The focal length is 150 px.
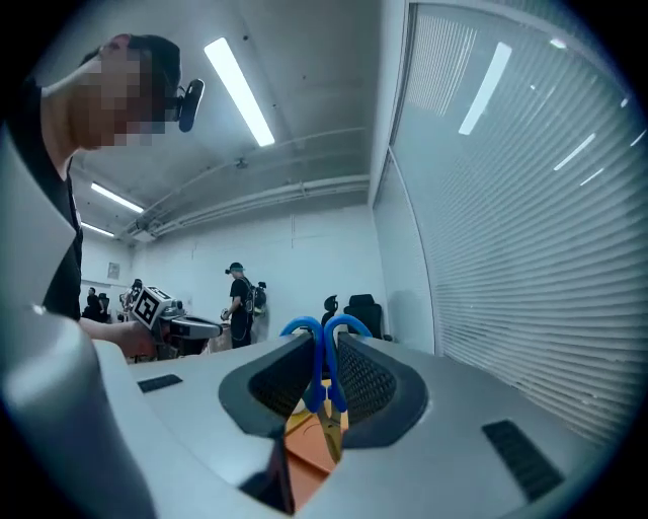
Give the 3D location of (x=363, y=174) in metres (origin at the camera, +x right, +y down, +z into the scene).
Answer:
(0.568, -1.204, 2.004)

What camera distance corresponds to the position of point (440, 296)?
730mm

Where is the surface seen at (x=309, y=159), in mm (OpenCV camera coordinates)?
(-249, -1626, 2254)

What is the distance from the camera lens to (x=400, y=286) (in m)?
1.364

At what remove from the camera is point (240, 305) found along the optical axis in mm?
1965

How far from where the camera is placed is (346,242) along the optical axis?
2379mm

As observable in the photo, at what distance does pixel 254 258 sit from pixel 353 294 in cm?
178.3

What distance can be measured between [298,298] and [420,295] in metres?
1.760

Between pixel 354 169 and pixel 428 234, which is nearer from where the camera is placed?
pixel 428 234

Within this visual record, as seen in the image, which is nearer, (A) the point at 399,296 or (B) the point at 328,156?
(A) the point at 399,296

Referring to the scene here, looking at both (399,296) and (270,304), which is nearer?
(399,296)

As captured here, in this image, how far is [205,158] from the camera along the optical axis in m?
2.152

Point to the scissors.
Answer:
[322, 358]

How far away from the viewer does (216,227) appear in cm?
288.3

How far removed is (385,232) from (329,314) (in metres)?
1.153

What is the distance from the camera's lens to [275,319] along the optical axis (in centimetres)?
228.1

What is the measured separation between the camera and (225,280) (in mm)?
2550

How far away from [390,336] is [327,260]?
54.15 inches
